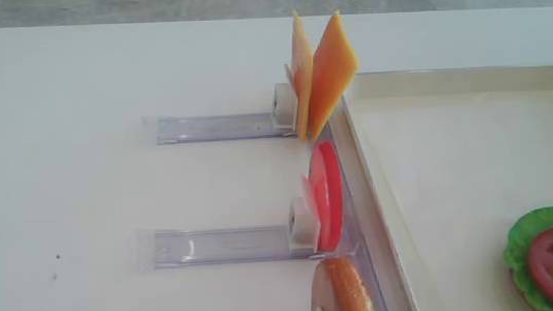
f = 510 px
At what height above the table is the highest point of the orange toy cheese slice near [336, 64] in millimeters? approx. 94 mm
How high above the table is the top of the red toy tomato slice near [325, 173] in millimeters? approx. 81 mm
